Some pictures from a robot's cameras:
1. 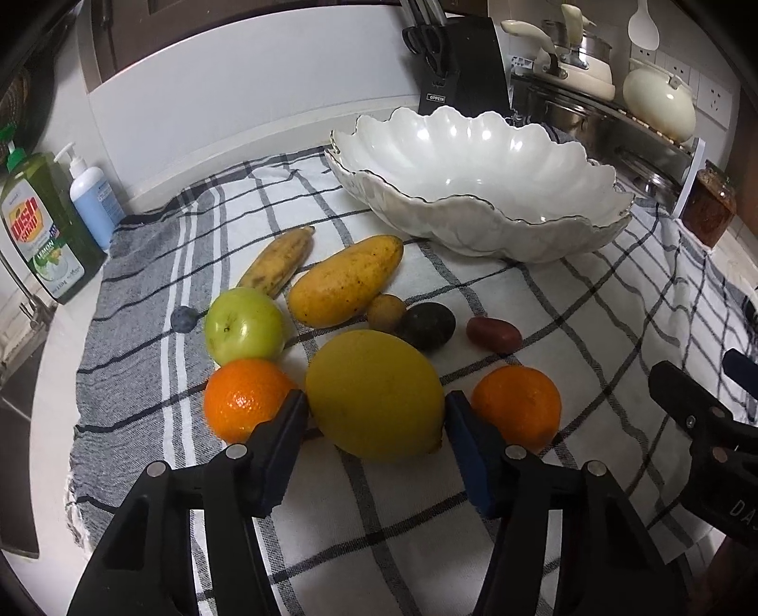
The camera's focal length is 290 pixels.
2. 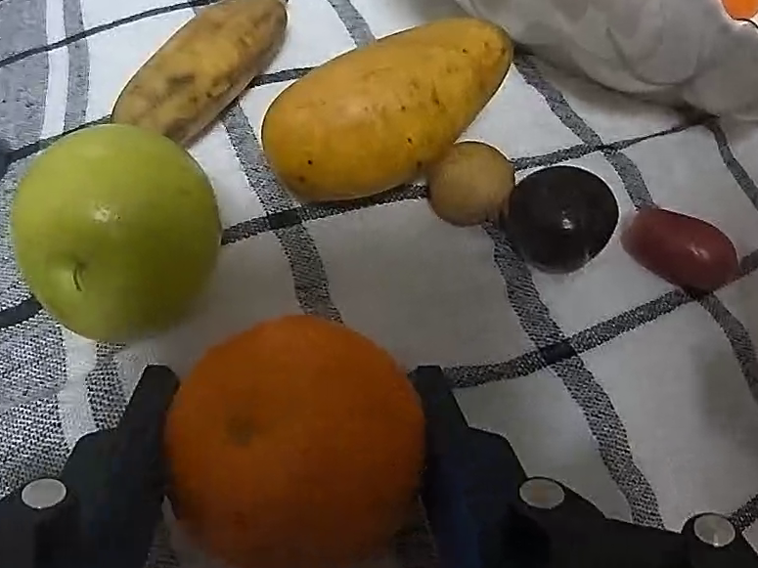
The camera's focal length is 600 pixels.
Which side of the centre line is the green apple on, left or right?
left
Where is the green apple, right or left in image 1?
left
